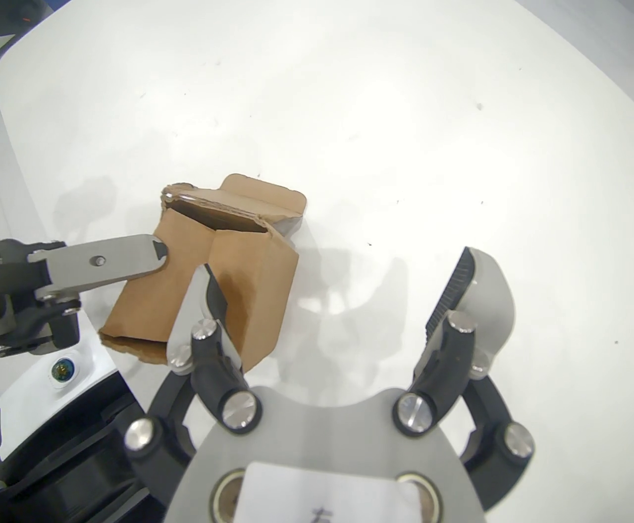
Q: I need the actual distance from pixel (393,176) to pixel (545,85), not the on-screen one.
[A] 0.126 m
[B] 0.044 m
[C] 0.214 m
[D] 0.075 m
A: [C]
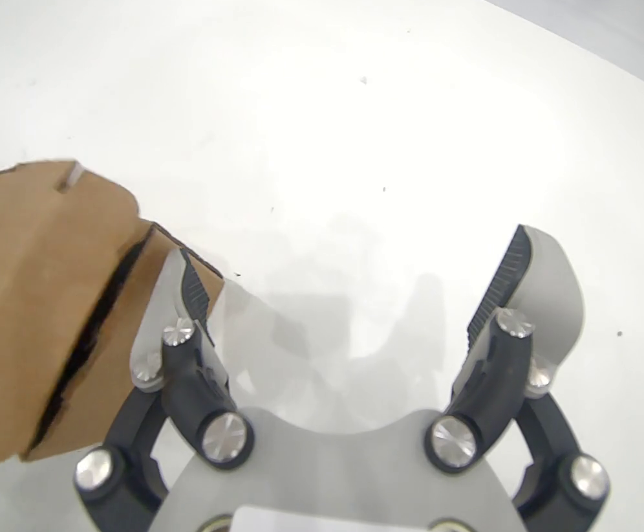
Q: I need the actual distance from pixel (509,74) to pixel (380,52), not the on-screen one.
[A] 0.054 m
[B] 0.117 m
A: [B]
